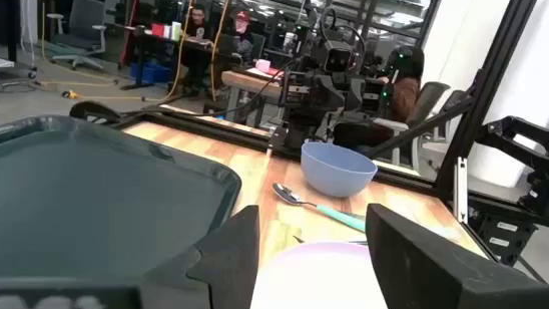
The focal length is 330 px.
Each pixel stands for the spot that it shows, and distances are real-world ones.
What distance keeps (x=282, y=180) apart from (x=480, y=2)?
3735 mm

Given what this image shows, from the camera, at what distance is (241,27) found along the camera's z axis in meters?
3.636

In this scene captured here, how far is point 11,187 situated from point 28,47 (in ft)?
15.411

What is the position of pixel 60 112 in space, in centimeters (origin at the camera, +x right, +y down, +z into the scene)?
(-185.6, -36.0, 287.8)

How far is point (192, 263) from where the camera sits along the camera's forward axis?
0.215ft

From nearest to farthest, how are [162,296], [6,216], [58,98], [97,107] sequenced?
[162,296] < [6,216] < [97,107] < [58,98]

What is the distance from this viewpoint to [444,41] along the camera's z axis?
355.0 centimetres

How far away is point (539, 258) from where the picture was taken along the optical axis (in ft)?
8.179

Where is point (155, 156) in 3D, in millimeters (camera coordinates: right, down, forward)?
(-203, 3, 564)

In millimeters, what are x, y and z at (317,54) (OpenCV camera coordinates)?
(83, -193, 630)

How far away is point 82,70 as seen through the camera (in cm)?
433.4

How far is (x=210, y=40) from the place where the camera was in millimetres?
3827

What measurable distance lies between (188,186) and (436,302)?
46.6 centimetres

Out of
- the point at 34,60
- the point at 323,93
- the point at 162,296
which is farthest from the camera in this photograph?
the point at 34,60

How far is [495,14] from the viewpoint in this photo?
312.3cm

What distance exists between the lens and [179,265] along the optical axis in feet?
0.213

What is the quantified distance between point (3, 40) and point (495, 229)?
183.88 inches

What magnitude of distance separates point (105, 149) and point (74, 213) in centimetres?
19.1

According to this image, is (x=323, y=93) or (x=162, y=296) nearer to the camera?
(x=162, y=296)

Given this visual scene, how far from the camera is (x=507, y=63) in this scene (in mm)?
620

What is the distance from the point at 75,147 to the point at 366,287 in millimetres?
480

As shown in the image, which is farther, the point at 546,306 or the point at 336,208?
the point at 336,208

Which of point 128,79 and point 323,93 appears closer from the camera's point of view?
point 323,93
